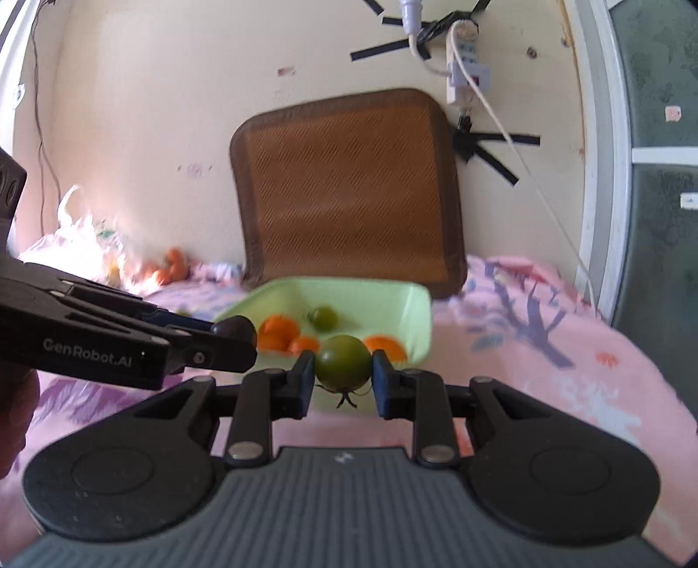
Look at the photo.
(1) If I drew a straight line from the point at (270, 291) to the point at (547, 225), how long would it be?
[A] 47 cm
[B] 66 cm
[C] 131 cm
[D] 93 cm
Solution: [A] 47 cm
(2) depth check: the point at (270, 291) beyond the point at (443, 402)?
[A] No
[B] Yes
Solution: [B] Yes
(3) Please report the distance between the lens and the point at (377, 232).
[A] 24 cm
[B] 109 cm
[C] 52 cm
Solution: [C] 52 cm
(4) I need to know which of the point at (514, 74) and the point at (555, 251) is farther from the camera.
[A] the point at (555, 251)
[B] the point at (514, 74)
Solution: [A] the point at (555, 251)
(5) Estimate how far from the lens the point at (530, 268) is.
[A] 22 cm
[B] 47 cm
[C] 101 cm
[D] 216 cm
Solution: [B] 47 cm
